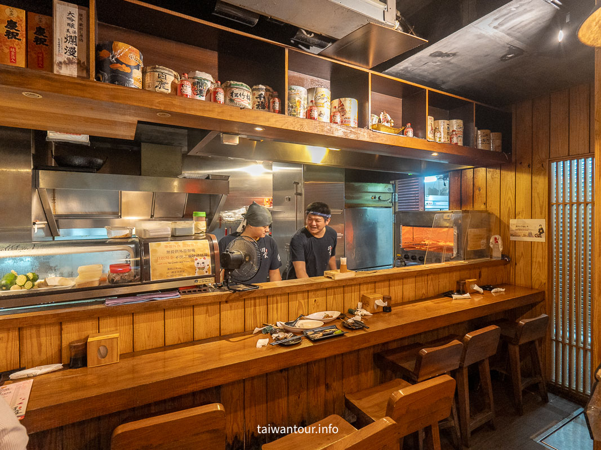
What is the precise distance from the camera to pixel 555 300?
11.0 feet

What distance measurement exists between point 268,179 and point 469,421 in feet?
11.6

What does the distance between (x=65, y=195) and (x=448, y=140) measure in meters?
3.89

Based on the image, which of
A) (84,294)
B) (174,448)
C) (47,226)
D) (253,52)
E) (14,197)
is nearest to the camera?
(174,448)

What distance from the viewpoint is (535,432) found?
8.38 feet

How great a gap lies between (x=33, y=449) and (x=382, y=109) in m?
3.42

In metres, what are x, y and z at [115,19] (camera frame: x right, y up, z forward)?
(-1.10, 1.22, 1.80)

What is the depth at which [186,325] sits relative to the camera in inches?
74.3

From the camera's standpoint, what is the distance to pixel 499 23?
2035 millimetres

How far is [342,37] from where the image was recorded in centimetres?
210

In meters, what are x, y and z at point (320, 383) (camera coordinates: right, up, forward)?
(0.14, -1.15, 2.19)

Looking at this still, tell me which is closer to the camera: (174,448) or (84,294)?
(174,448)

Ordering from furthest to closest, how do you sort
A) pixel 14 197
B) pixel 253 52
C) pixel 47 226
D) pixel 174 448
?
pixel 47 226
pixel 14 197
pixel 253 52
pixel 174 448

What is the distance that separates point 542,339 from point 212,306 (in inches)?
139

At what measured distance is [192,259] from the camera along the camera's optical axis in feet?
6.54

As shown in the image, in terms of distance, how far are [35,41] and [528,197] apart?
14.4ft

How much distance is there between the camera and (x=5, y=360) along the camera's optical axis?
1.51m

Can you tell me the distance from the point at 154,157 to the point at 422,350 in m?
3.21

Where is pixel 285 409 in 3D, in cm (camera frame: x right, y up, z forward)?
(-10, -126, 207)

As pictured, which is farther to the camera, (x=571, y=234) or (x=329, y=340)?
(x=571, y=234)

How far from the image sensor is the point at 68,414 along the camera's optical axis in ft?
4.21

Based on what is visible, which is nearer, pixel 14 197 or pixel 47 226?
pixel 14 197

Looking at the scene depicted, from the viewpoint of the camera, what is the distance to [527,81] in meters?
3.00
